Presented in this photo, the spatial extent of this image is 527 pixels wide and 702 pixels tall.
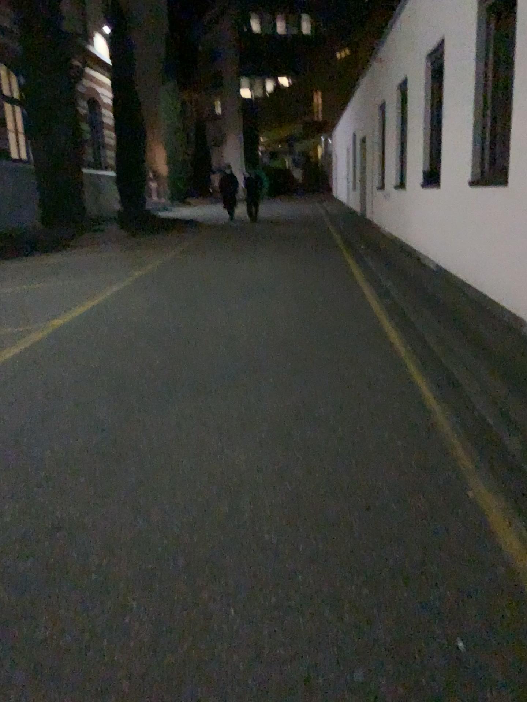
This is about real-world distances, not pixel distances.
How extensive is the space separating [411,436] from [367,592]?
1.36m

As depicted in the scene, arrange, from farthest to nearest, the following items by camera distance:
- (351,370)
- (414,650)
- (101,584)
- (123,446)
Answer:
(351,370)
(123,446)
(101,584)
(414,650)

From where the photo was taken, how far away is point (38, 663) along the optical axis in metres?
1.76

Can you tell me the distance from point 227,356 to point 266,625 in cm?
301

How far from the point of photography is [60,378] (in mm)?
4383

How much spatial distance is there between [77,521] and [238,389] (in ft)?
5.66

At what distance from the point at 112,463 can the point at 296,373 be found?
174cm

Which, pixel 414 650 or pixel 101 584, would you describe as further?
pixel 101 584

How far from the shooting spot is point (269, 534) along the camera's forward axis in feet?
7.84

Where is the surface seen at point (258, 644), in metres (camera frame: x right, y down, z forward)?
(-0.01, 0.93, 1.82)

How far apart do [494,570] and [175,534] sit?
1230 mm

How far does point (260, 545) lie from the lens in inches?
91.3

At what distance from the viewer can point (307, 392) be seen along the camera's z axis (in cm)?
398

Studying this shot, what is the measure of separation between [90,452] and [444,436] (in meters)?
1.94

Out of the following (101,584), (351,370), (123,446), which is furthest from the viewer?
(351,370)

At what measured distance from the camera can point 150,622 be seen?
192 centimetres

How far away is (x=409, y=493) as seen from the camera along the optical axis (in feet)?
8.80

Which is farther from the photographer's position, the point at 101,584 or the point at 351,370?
the point at 351,370

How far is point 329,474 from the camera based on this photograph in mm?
2871

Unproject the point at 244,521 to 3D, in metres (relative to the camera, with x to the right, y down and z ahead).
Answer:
(-0.08, 0.75, 2.48)

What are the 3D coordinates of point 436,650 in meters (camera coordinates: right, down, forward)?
(0.53, 0.94, 1.79)

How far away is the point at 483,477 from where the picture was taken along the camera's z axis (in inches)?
111

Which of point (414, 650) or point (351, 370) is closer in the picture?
point (414, 650)
